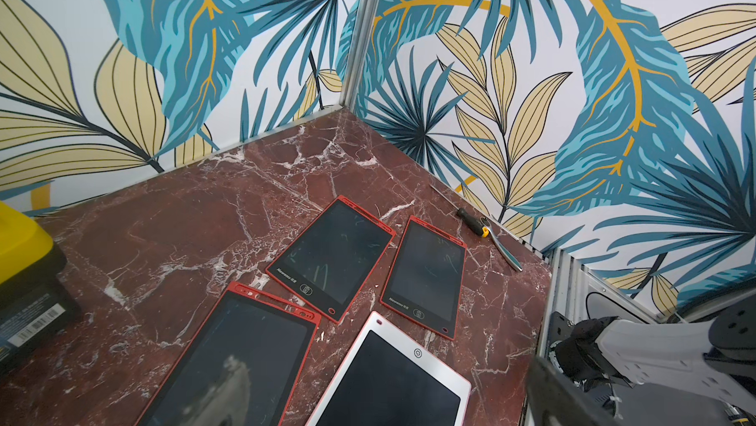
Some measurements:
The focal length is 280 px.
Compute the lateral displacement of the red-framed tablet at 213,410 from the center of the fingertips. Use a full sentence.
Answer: Centering the tool tip on the red-framed tablet at 213,410 calls for a sideways translation of 4.7 cm left.
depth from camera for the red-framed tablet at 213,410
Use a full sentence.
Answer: The z-distance from the camera to the red-framed tablet at 213,410 is 7.6 cm.
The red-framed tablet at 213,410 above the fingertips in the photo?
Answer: No.
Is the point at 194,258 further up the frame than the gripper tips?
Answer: Yes.
